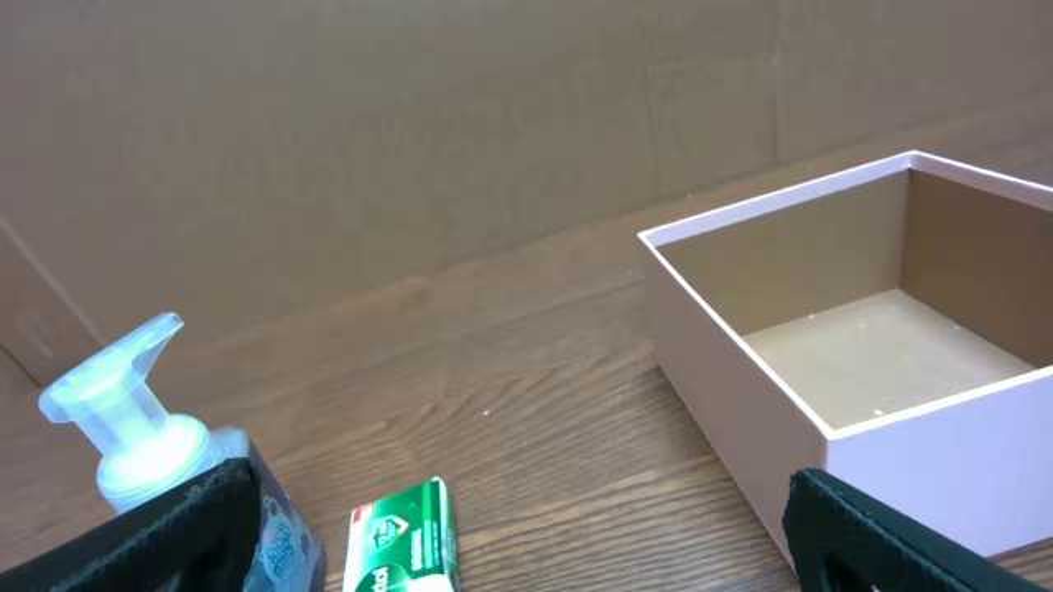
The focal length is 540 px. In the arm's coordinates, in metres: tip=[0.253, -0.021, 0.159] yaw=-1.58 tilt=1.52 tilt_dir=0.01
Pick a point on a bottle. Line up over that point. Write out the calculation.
Bottle: pixel (158, 446)
Going straight down, the gripper lands: below the image
Gap right in the image ≈ -0.167 m
Gap up in the image ≈ 0.092 m
Image right, in the arm's axes = (cos(yaw), sin(yaw)) = (cos(-1.58), sin(-1.58)) = (-0.009, -1.000)
Image up, in the arm's axes = (-sin(yaw), cos(yaw)) = (1.000, -0.009)
Move = gap right * image right + gap up * image up = -0.167 * (-0.009, -1.000) + 0.092 * (1.000, -0.009) = (0.094, 0.166) m
New position = tip + move = (0.253, -0.021) + (0.094, 0.166) = (0.347, 0.145) m
Length of the move = sqrt(0.094^2 + 0.166^2) = 0.191 m
Lined up before moving (within 0.02 m)? 0.191 >= 0.02, so no
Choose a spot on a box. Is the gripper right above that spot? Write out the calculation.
Box: pixel (849, 293)
Going straight down, the gripper lands: below the image
Gap right in the image ≈ 0.198 m
Gap up in the image ≈ 0.267 m
Image right, in the arm's axes = (cos(yaw), sin(yaw)) = (cos(-1.58), sin(-1.58)) = (-0.009, -1.000)
Image up, in the arm's axes = (-sin(yaw), cos(yaw)) = (1.000, -0.009)
Move = gap right * image right + gap up * image up = 0.198 * (-0.009, -1.000) + 0.267 * (1.000, -0.009) = (0.265, -0.200) m
New position = tip + move = (0.253, -0.021) + (0.265, -0.200) = (0.518, -0.221) m
Length of the move = sqrt(0.265^2 + (-0.200)^2) = 0.332 m
Lined up (within 0.02 m)? 0.332 >= 0.02, so no
